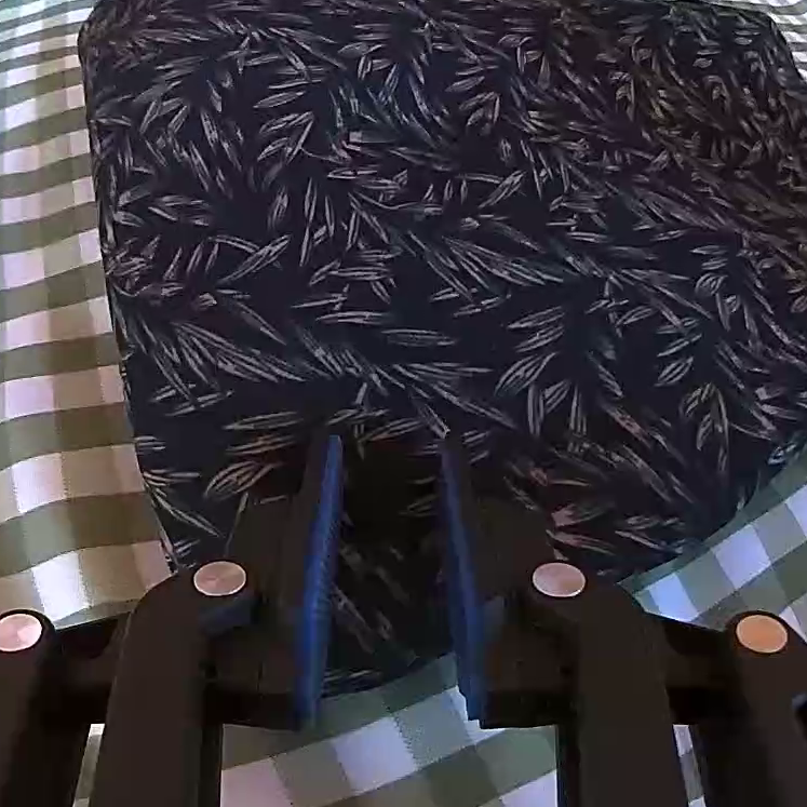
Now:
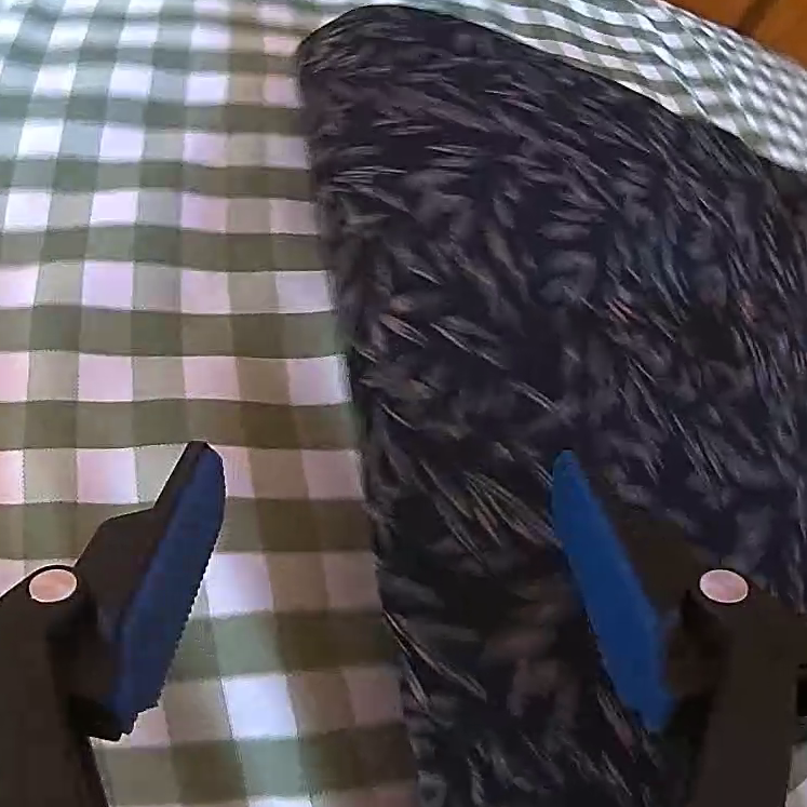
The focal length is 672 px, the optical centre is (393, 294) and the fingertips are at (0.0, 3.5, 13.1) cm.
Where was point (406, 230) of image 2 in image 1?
[129, 140]
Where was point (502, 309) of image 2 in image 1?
[215, 178]
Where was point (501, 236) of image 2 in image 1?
[215, 119]
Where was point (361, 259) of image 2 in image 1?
[102, 177]
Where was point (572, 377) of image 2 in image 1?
[283, 220]
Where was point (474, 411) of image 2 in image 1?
[184, 269]
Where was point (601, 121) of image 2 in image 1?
out of view
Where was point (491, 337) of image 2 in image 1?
[202, 204]
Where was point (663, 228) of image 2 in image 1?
[409, 72]
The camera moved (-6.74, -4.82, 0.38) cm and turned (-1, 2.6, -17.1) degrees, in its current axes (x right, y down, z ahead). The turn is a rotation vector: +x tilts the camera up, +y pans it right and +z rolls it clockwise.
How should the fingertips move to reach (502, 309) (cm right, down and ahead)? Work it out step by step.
In image 1: (215, 178)
Lens distortion: small
Without the rotation = (215, 178) rotated by (1, -2.6, 17.1) degrees = (226, 112)
Shift in x = 226 - 502 = -276 px
Pixels from centre = 226 - 393 = -167 px
Depth = (focal length × move right - pixels from centre × move ahead) / shift = (672 × (-6.74) - (-167) × 0.38) / (-276) = (-4529.28 - (-63.46)) / (-276) = -4465.82 / (-276) = 16.2 cm
Right of the camera = (x - centre x) × depth / focal length = (502 - 393) × 16.2 / 672 = 2.6 cm
Down from the camera = (y - centre y) × depth / focal length = (309 - 294) × 16.2 / 672 = 0.4 cm
From the fingertips = (right, down, depth) - fingertips = (2.6, 0.4, 16.2) - (0.0, 3.5, 13.1) = (2.6, -3.1, 3.1) cm
If I closed now, would that point be between the fingertips? no
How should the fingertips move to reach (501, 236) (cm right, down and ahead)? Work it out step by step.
In image 1: (215, 119)
Lens distortion: small
Without the rotation = (215, 119) rotated by (1, -2.6, 17.1) degrees = (244, 55)
Shift in x = 244 - 501 = -257 px
Pixels from centre = 244 - 393 = -149 px
Depth = (focal length × move right - pixels from centre × move ahead) / shift = (672 × (-6.74) - (-149) × 0.38) / (-257) = (-4529.28 - (-56.62)) / (-257) = -4472.66 / (-257) = 17.4 cm
Right of the camera = (x - centre x) × depth / focal length = (501 - 393) × 17.4 / 672 = 2.8 cm
Down from the camera = (y - centre y) × depth / focal length = (236 - 294) × 17.4 / 672 = -1.5 cm
From the fingertips = (right, down, depth) - fingertips = (2.8, -1.5, 17.4) - (0.0, 3.5, 13.1) = (2.8, -5.0, 4.3) cm
If I closed now, would that point be between the fingertips? no
